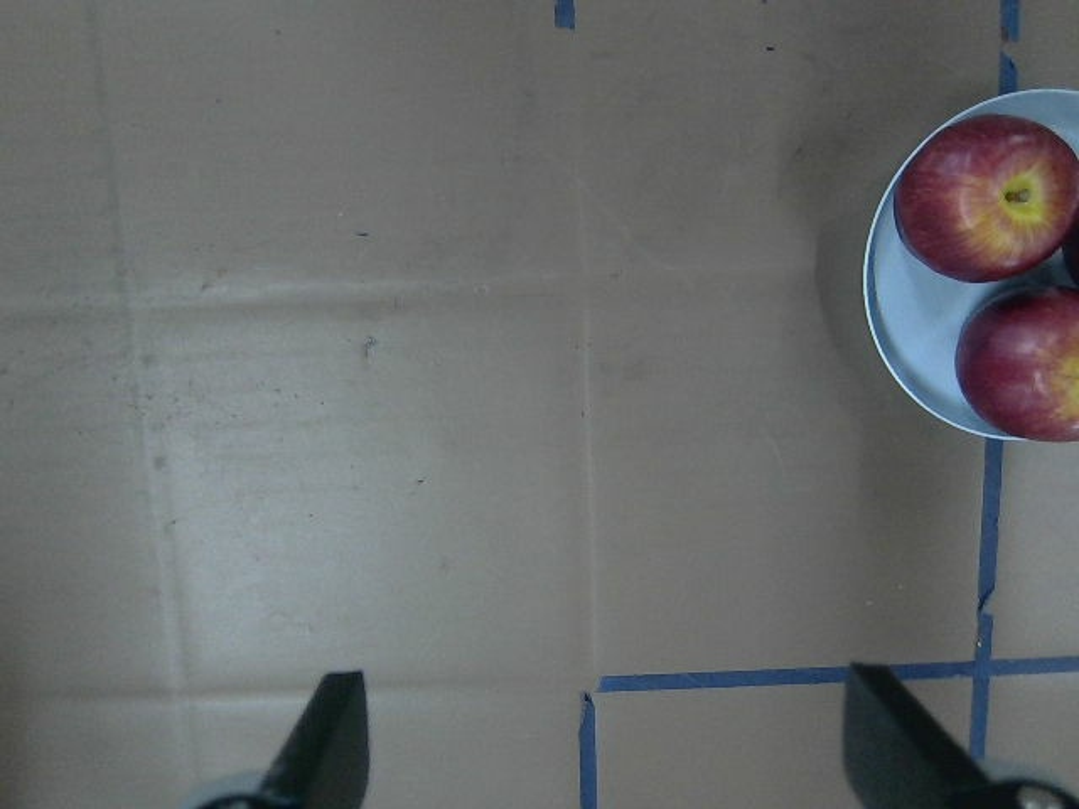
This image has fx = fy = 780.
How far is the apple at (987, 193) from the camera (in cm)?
35.9
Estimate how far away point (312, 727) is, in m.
0.123
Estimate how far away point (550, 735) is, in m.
0.466
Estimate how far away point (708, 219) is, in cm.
42.6
